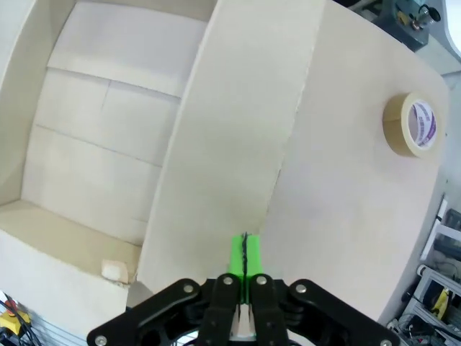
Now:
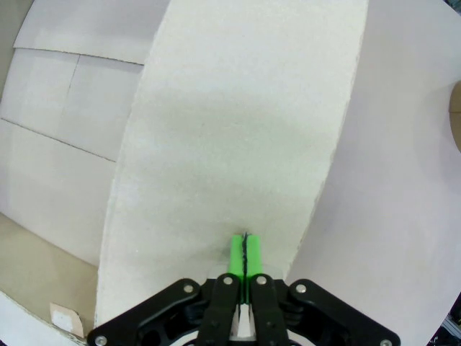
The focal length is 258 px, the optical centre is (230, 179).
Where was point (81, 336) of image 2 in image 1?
[126, 282]
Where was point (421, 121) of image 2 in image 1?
[358, 130]
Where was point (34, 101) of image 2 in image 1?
[71, 113]
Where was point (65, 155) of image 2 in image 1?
[100, 156]
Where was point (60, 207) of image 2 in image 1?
[94, 195]
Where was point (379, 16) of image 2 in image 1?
[330, 54]
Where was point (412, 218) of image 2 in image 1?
[354, 199]
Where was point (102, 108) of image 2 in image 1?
[132, 122]
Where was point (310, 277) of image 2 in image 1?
[279, 240]
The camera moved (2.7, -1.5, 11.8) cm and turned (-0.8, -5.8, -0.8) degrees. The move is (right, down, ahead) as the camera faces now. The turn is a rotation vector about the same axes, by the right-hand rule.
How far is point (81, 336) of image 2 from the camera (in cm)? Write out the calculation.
Same point in image 1: (126, 282)
Lens distortion: too large to triangulate
Depth: about 15.3 cm
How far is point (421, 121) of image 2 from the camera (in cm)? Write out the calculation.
Same point in image 1: (358, 130)
Lens distortion: too large to triangulate
Depth: about 22.7 cm
